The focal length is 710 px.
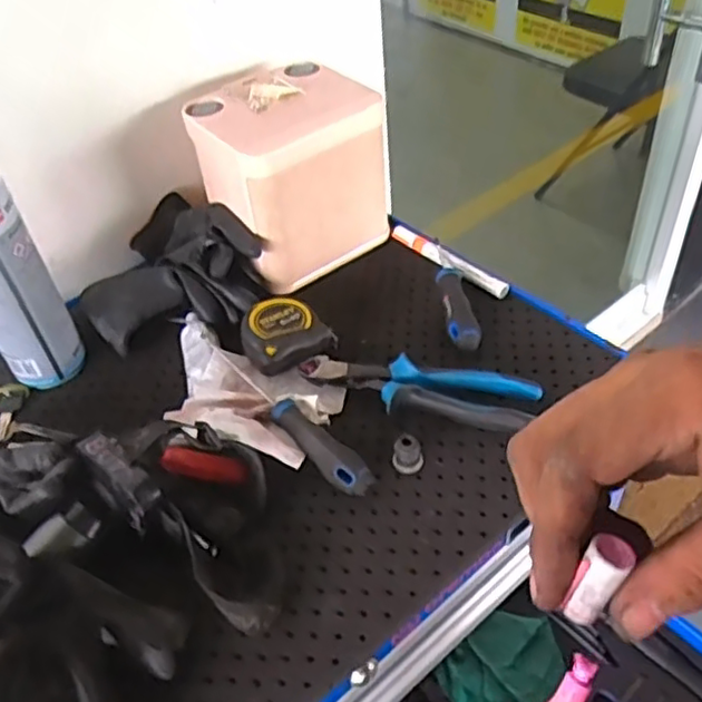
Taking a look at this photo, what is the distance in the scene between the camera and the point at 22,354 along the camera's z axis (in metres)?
0.611

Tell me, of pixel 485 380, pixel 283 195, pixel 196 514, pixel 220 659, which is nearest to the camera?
pixel 220 659

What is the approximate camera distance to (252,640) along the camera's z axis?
46.3 cm

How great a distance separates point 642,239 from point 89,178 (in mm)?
1508

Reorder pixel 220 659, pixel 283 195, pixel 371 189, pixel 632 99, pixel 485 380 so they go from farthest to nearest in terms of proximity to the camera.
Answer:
pixel 632 99 > pixel 371 189 > pixel 283 195 > pixel 485 380 > pixel 220 659

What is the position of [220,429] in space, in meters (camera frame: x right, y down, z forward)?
(-0.100, 0.060, 0.541)

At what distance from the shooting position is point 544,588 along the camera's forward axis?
0.758 ft

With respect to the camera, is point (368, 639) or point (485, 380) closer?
point (368, 639)

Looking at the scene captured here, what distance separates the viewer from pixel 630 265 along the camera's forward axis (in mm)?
1889

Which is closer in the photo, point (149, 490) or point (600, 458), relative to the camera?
point (600, 458)

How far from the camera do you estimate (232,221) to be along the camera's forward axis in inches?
26.26

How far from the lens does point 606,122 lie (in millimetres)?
2230

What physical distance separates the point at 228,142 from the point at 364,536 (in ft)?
1.160

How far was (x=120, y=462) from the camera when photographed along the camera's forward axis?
49.0 cm

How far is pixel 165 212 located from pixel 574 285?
1538 millimetres

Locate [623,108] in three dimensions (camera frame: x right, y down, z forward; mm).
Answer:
(842, -749, 2197)

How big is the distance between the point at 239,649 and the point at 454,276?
373 mm

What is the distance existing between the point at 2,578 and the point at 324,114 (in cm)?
45.4

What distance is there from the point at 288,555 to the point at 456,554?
11.8cm

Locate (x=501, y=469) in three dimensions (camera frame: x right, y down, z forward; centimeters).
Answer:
(11.4, 9.0, 53.8)

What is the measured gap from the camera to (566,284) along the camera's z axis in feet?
6.687

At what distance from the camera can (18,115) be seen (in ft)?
2.081

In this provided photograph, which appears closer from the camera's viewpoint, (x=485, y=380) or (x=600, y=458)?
(x=600, y=458)
